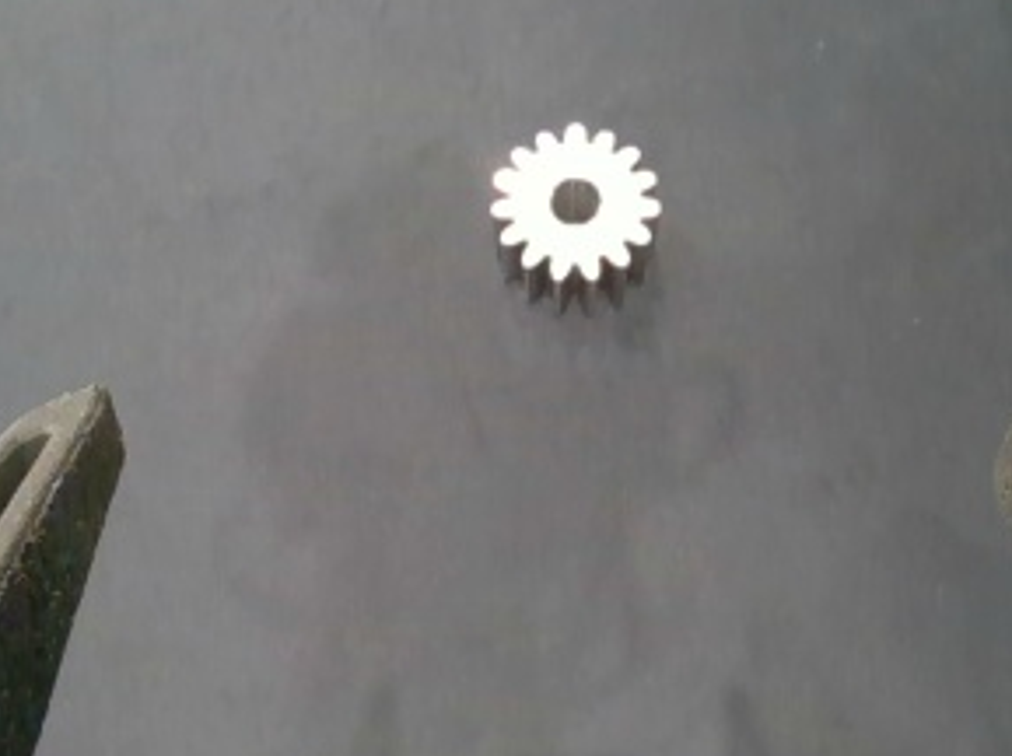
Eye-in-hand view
> Judging by the image, how wide do you think the smaller gear at (579, 211) is in centimetres? Reply in plain English.
4.7 cm or so.
> In this picture, how far from the camera is the smaller gear at (579, 211) in centimetres? Reply in plain English.
About 36.1 cm.
